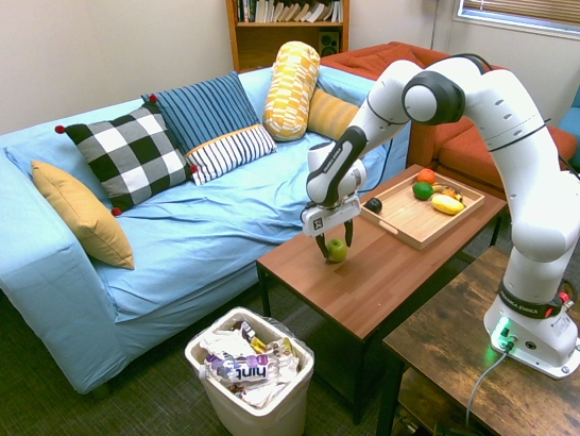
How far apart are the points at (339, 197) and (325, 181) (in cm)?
6.2
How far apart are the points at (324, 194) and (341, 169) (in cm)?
8.8
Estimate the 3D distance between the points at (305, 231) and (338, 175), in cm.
26.9
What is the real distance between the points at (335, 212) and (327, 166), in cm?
25.7
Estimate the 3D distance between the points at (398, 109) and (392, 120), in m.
0.035
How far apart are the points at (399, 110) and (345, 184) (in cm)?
25.8
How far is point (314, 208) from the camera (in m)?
1.227
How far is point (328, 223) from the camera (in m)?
1.255
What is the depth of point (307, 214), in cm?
121.0
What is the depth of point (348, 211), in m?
1.290
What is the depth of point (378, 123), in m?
0.944
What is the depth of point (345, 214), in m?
1.285
